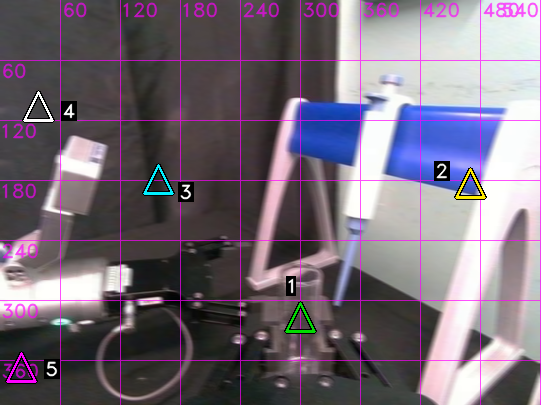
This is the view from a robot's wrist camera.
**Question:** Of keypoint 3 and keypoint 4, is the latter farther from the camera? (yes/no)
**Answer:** No.

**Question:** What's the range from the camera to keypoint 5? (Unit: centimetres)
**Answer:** 36.9 centimeters.

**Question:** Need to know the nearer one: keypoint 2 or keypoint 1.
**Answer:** Keypoint 1.

